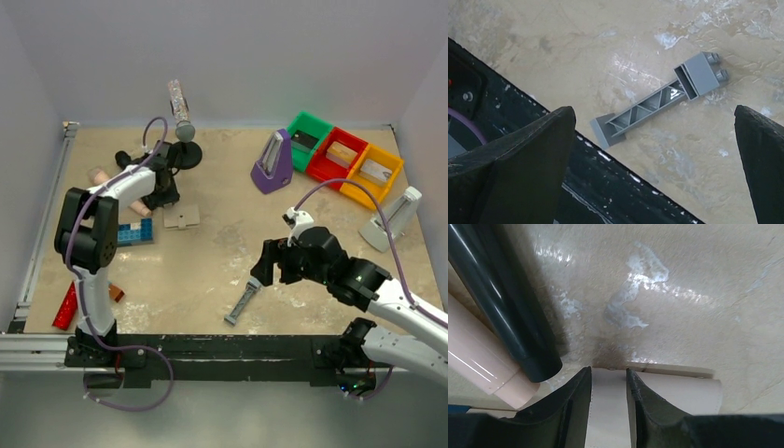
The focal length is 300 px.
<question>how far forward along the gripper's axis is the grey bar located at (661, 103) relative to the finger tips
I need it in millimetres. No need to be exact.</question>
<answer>76</answer>
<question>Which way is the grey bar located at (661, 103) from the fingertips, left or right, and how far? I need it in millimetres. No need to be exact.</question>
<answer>right: 7</answer>
